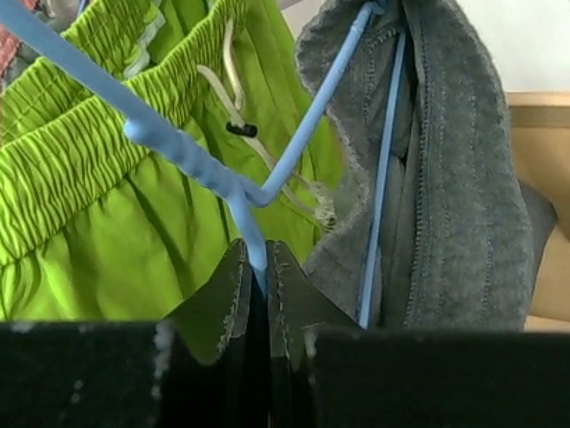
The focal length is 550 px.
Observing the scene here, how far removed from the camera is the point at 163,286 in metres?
0.293

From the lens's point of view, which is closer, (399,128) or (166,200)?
(399,128)

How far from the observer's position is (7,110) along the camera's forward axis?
0.765 ft

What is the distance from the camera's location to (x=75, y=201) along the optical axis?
24.2 cm

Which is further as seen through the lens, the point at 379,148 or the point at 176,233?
the point at 176,233

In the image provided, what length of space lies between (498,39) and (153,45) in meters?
0.467

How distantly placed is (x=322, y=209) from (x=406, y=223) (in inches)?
7.95

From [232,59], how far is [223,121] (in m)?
0.043

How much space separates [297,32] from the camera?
77.9 cm

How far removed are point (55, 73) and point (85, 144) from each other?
41 mm

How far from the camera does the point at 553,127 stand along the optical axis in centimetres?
56.5

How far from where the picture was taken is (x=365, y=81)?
0.650ft

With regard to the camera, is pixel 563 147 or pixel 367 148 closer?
pixel 367 148

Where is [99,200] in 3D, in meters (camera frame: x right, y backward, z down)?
(-0.091, -0.256, -0.006)

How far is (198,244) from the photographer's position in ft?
1.070

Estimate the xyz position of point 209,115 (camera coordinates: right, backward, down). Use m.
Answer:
(-0.050, -0.339, -0.063)

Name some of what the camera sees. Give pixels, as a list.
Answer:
- blue hanger (190, 148)

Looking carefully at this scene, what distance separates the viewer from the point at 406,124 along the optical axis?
0.203 meters
